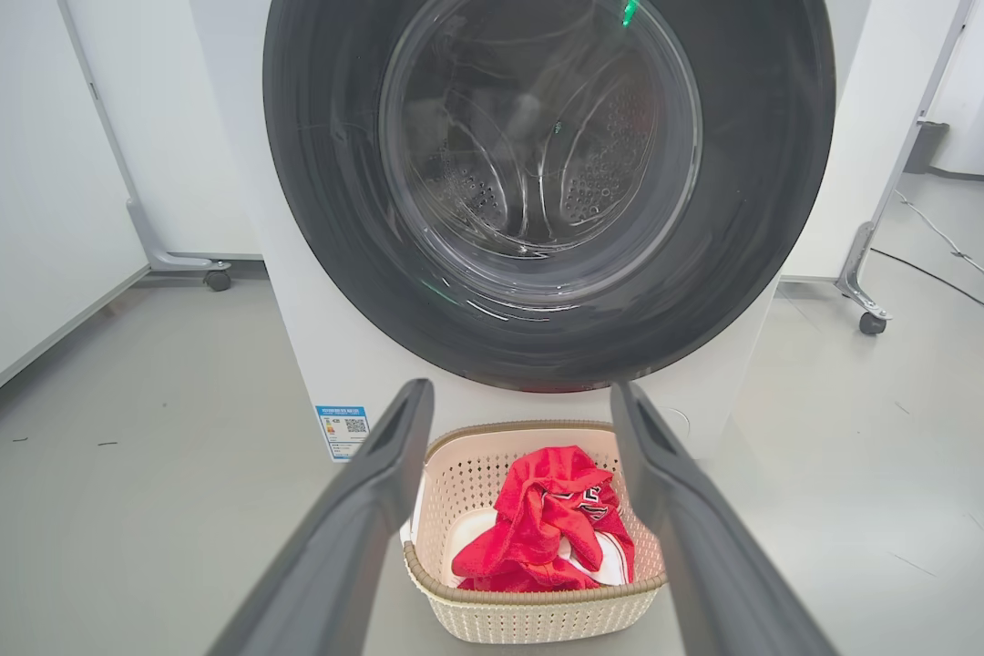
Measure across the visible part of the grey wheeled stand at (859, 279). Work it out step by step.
Real size ≈ 23.7 cm
Edge pixels: (853, 241), (869, 335)
Apparent size = √((869 − 853)² + (335 − 241)²) = 95 px
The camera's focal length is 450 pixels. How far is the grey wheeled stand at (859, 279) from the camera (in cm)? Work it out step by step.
Depth = focal length × real size ÷ apparent size = 450 × 23.7 ÷ 95 = 112.3 cm
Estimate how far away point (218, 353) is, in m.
0.892
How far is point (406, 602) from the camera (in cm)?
50.8
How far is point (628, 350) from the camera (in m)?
0.469
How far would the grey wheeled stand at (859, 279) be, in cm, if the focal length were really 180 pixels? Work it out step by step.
Depth = focal length × real size ÷ apparent size = 180 × 23.7 ÷ 95 = 44.9 cm
